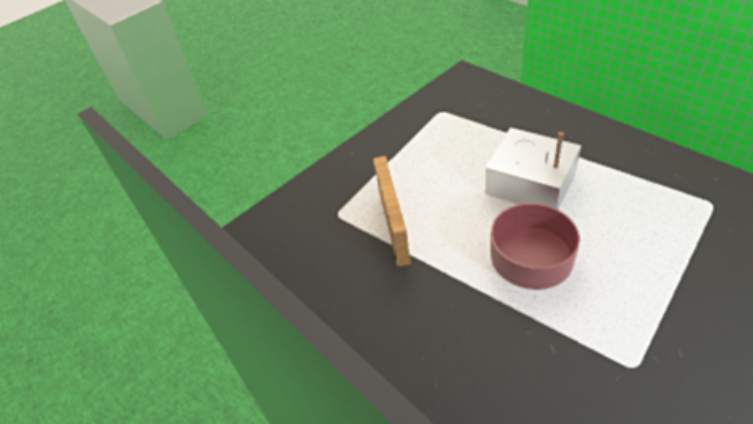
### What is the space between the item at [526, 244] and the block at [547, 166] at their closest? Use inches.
1.2 in

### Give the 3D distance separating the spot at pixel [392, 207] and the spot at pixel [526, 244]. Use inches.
8.6 in

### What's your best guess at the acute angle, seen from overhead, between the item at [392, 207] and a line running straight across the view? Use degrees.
80°

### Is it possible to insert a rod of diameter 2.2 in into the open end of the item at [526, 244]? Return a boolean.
true

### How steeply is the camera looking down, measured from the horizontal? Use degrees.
47°

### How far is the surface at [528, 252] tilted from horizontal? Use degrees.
0°

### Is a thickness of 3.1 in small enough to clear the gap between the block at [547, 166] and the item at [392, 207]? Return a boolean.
true

